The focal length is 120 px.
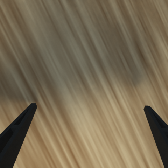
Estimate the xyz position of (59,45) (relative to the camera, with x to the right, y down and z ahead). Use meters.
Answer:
(-0.025, -0.039, 0.130)

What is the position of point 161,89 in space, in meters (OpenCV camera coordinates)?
(0.091, 0.007, 0.140)

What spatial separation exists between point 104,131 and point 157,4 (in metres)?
0.161

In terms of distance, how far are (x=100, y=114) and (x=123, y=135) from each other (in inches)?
1.38

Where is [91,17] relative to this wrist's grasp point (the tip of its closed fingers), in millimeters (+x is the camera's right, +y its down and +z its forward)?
(2, -94, 17)

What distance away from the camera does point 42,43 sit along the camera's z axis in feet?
0.422

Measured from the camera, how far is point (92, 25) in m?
0.134

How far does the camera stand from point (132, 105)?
136 millimetres

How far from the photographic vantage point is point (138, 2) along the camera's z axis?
0.141 metres

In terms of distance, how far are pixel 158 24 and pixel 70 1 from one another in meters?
0.104

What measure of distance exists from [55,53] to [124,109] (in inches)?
3.77

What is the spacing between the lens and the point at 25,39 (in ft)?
0.417

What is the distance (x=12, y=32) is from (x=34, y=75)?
0.047 m

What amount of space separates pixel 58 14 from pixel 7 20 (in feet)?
0.163

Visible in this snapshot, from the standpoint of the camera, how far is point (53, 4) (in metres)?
0.131

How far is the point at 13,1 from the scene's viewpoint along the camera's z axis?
127 millimetres

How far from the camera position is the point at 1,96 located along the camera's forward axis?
123mm

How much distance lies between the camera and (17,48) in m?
0.126

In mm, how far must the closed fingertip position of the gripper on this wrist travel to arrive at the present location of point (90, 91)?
20

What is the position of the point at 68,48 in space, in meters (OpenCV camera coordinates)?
(-0.016, -0.037, 0.131)
